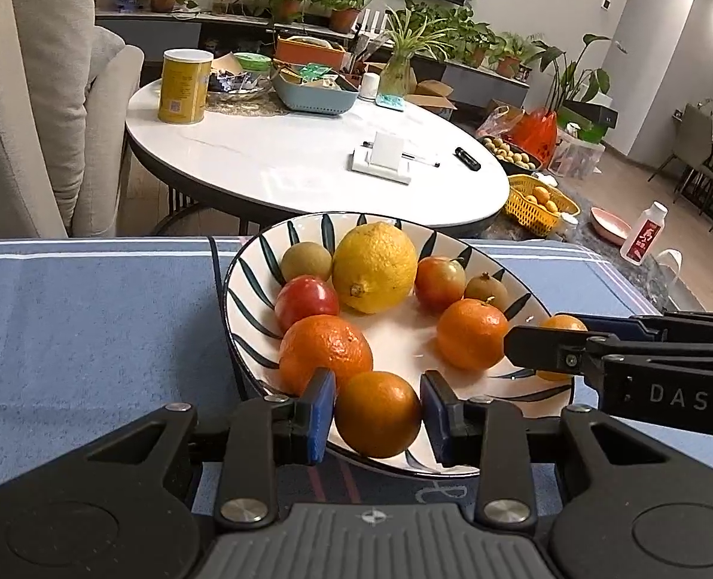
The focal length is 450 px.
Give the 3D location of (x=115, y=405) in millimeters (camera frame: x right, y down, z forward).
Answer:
(-103, 50, 167)

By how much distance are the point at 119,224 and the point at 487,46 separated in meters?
2.483

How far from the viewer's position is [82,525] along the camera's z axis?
0.051 m

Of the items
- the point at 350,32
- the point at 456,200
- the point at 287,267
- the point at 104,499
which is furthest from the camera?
the point at 350,32

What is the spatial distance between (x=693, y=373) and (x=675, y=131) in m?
5.225

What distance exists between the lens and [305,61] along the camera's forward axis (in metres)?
1.017

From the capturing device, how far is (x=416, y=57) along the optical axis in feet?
7.440

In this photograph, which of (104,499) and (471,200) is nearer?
(104,499)

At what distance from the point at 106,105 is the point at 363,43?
78.0cm

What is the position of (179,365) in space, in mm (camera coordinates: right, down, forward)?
(-82, 35, 194)

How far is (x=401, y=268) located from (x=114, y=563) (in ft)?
0.664

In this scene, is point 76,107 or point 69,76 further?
point 76,107

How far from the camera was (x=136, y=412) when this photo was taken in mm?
169

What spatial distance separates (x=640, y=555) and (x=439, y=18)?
274.7cm

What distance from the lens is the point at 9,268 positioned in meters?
0.200

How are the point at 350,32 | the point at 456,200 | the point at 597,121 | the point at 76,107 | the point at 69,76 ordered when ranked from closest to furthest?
the point at 69,76 → the point at 76,107 → the point at 456,200 → the point at 350,32 → the point at 597,121

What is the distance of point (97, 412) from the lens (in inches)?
6.37

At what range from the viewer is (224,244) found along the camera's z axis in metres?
0.267

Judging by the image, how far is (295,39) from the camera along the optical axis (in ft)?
3.302

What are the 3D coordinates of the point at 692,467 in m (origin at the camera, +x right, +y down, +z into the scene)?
(0.061, 0.033, 0.060)

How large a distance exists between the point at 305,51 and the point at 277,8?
4.108ft

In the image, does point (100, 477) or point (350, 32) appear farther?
point (350, 32)

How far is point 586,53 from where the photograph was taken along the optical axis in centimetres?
281.1
